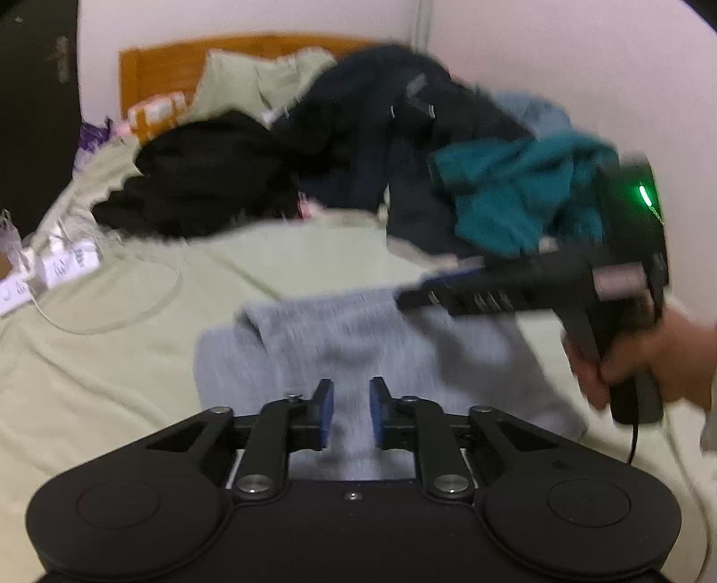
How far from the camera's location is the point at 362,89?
0.553 meters

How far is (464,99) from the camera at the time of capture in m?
0.522

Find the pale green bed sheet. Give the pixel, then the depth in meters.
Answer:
(112,358), 0.303 meters

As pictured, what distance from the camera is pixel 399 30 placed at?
1293 millimetres

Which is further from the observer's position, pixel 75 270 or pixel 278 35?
pixel 278 35

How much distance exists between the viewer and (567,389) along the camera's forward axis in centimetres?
33.3

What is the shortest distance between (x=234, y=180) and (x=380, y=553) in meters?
0.553

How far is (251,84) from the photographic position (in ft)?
3.613

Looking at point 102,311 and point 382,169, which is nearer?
point 102,311

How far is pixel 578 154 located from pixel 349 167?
475 millimetres

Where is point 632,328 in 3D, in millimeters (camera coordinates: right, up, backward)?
(149, -9, -132)

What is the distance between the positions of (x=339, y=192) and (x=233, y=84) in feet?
3.267

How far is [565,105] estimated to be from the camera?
799mm

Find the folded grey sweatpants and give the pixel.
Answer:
(358, 345)

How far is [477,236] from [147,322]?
1.688 feet

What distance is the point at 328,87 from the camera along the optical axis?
58.9 cm

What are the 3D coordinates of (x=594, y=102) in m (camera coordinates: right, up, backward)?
(0.763, 0.663, -0.690)

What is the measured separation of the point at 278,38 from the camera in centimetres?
114.1

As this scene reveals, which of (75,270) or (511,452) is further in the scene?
(75,270)
